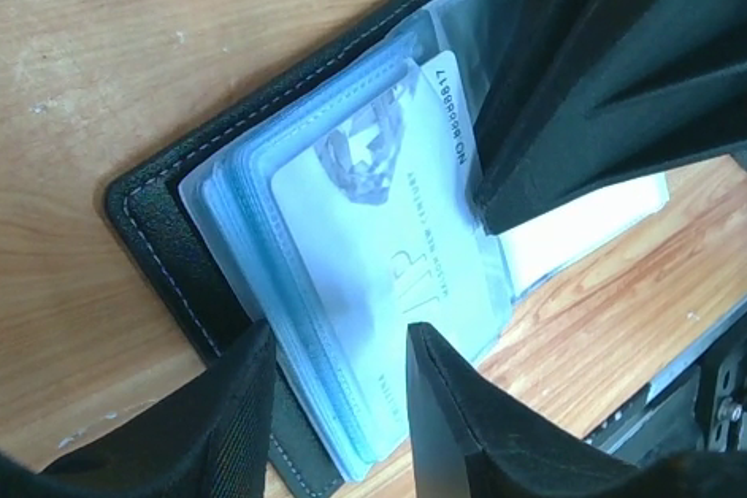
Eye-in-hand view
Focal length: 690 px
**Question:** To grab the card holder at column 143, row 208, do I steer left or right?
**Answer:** Left

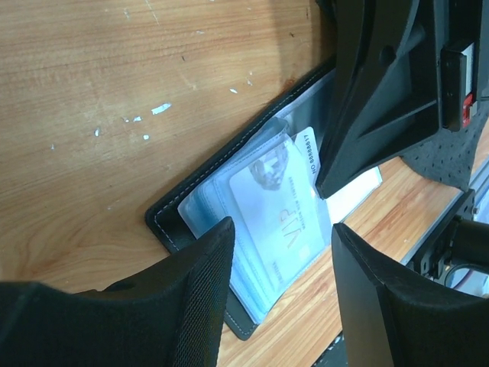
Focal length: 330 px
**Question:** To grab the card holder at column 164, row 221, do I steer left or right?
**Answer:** Left

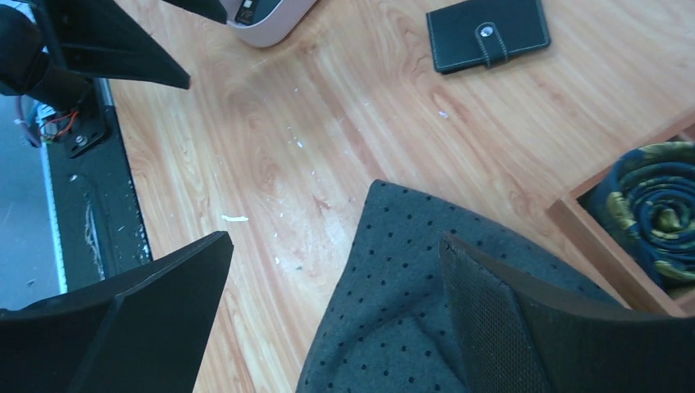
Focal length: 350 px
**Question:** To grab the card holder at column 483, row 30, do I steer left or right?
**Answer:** Right

